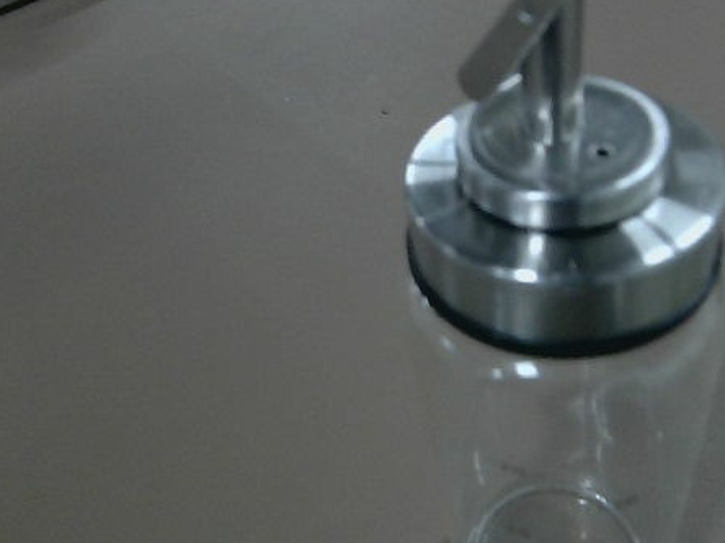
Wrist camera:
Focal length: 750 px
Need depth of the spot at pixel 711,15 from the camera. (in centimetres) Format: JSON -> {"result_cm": 42.3}
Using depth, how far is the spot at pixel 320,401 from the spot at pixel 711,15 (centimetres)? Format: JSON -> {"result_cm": 32.4}
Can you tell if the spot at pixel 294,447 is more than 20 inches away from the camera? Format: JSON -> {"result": false}
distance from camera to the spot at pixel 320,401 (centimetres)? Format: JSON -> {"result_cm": 29.6}
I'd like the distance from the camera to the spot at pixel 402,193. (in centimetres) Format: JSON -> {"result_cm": 36.6}
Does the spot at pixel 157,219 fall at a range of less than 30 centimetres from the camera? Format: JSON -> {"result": false}
